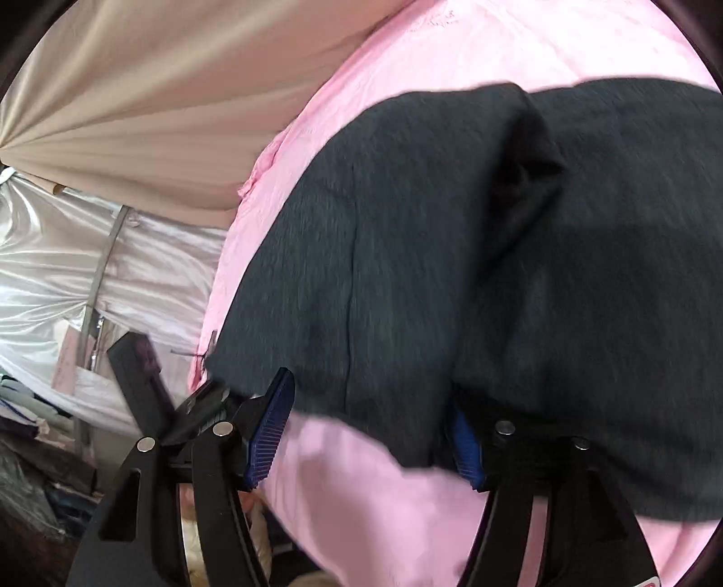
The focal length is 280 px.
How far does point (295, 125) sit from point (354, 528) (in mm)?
683

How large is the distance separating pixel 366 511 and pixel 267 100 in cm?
65.1

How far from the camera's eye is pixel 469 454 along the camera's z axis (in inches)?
2.73

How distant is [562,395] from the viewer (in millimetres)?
74

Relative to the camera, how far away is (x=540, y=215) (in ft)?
0.306

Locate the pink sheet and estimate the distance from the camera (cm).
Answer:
[361, 487], 13.9 cm

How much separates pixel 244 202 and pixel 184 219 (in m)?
0.225

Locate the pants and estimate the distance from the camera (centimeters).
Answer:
(497,270), 10.4 centimeters

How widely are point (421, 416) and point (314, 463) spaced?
12.6cm

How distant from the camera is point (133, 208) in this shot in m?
0.670

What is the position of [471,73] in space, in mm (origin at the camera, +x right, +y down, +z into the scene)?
(88, -188, 159)

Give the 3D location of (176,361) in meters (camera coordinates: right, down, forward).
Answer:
(-0.612, 0.196, 0.753)

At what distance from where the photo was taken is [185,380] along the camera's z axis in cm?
76.6

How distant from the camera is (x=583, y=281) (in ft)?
0.249

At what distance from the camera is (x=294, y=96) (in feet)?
1.455

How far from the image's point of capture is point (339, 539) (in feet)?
0.437

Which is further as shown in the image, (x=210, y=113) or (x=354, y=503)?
(x=210, y=113)

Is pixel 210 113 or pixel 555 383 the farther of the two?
pixel 210 113
